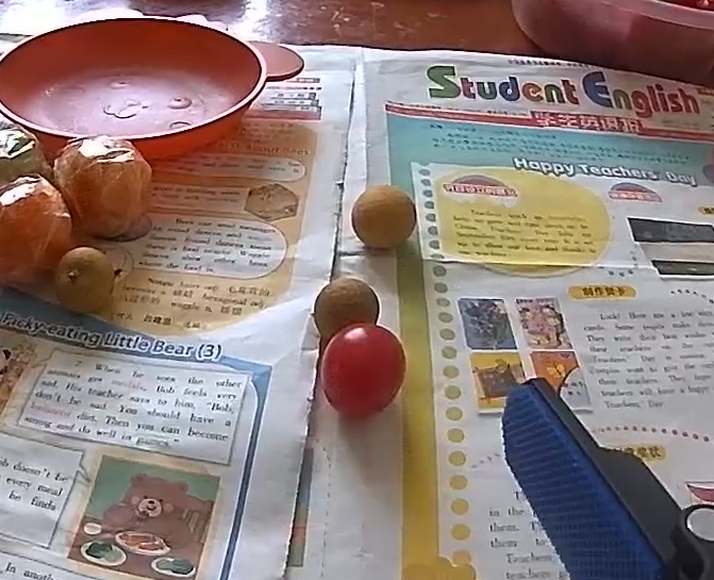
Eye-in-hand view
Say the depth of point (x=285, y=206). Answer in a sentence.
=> The camera is separated from point (x=285, y=206) by 283 mm.
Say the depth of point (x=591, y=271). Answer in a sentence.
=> The camera is separated from point (x=591, y=271) by 273 mm.
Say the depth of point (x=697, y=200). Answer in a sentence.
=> The camera is separated from point (x=697, y=200) by 318 mm.
